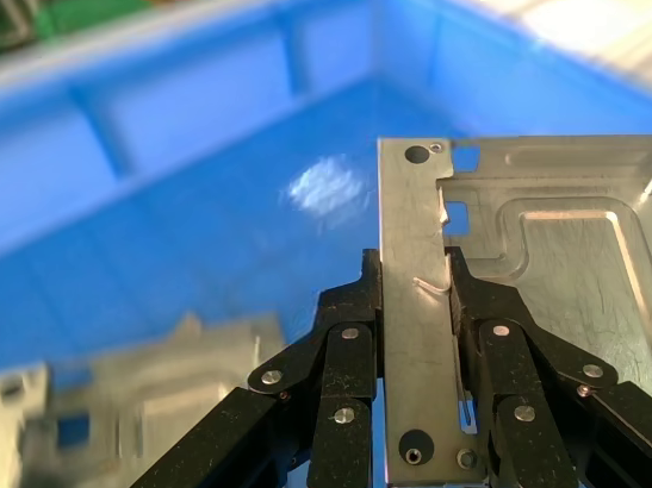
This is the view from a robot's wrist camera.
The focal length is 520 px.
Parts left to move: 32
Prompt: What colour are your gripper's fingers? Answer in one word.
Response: Black

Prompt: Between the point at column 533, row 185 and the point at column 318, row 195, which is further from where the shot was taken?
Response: the point at column 318, row 195

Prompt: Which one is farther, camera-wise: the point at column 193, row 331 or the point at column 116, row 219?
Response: the point at column 116, row 219

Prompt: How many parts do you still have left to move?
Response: 32 parts

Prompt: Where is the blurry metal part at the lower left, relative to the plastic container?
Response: The blurry metal part is in the blue plastic container.

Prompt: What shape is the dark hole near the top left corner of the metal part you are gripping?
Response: Round

